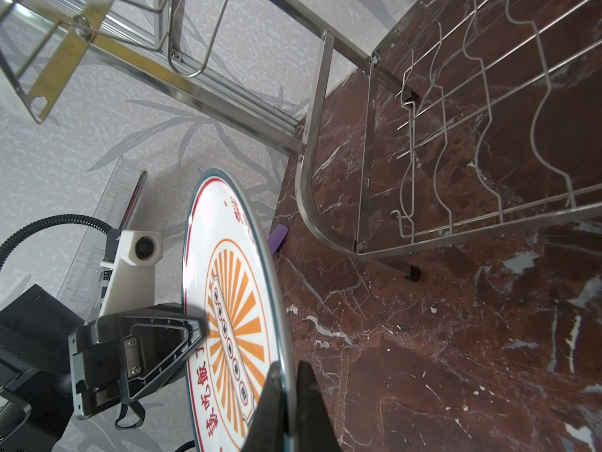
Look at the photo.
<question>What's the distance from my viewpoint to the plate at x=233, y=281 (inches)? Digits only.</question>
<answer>5.9</answer>
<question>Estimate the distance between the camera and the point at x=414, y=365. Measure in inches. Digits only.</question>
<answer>9.8</answer>
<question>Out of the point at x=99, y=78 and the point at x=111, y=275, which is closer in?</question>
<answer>point at x=111, y=275</answer>
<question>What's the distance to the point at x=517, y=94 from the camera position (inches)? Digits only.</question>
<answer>9.7</answer>
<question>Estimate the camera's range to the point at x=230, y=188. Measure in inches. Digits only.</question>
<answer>4.9</answer>
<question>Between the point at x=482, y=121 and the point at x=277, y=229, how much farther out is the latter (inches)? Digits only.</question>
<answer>14.2</answer>
